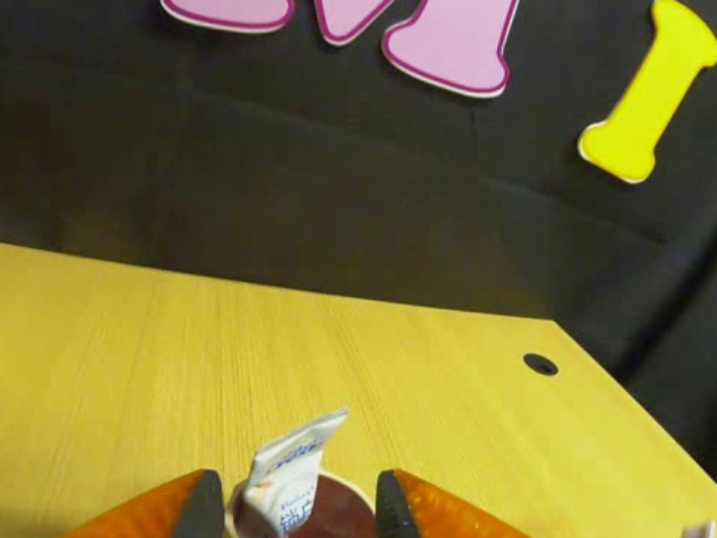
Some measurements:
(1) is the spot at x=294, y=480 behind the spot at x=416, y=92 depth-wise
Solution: Nope
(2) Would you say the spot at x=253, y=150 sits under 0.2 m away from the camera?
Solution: Nope
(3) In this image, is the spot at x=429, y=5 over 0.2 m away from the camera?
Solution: Yep
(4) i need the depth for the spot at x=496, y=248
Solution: 0.608 m
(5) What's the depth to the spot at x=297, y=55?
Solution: 0.389 m
